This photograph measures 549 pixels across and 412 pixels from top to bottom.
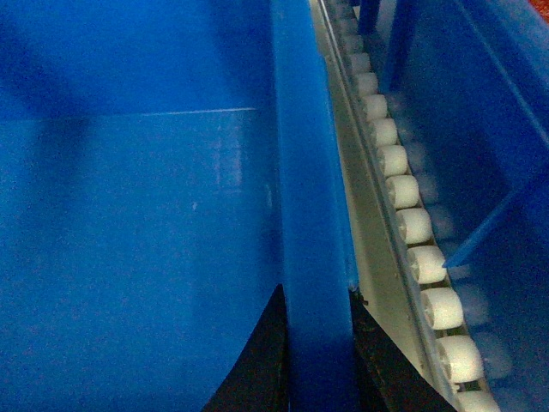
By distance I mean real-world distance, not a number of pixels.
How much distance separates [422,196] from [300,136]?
239 millimetres

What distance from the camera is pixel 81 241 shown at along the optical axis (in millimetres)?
261

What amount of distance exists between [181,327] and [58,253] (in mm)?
113

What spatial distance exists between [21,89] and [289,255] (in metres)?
0.31

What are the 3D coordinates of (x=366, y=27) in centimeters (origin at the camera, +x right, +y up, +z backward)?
(10.1, 21.3, -39.7)

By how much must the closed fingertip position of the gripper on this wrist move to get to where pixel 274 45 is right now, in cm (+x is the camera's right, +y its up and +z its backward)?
(-1.1, 7.9, -1.5)

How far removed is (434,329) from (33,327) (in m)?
0.28

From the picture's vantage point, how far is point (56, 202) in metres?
0.28

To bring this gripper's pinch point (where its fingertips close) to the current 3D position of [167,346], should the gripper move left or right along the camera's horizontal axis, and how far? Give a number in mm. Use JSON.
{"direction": "left", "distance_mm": 82}

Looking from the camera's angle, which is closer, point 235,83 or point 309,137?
point 309,137

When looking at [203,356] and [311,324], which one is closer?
[311,324]

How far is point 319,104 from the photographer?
10.4 cm

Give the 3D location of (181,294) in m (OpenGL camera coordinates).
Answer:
(-0.068, -0.058, -0.240)

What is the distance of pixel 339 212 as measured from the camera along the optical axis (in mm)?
85

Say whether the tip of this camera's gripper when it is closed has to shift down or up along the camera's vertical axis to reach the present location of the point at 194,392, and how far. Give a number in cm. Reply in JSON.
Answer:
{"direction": "down", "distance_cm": 9.0}

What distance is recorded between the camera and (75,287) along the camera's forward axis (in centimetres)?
24.6

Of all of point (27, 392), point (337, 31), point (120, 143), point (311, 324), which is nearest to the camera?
point (311, 324)

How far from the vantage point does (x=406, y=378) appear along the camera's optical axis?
2.56 inches

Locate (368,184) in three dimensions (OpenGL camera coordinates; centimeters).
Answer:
(8.6, 2.6, -33.2)

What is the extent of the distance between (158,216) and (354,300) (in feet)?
0.70

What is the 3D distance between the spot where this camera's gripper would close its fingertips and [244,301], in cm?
14.3

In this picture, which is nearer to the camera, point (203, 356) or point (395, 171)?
point (203, 356)

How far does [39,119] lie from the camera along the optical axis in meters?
0.31

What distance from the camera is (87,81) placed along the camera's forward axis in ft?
0.90

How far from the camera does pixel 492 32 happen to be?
146mm

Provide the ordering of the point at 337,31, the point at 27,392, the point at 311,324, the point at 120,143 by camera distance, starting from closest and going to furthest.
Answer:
the point at 311,324 < the point at 27,392 < the point at 120,143 < the point at 337,31

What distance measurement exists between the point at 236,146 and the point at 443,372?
23.2 centimetres
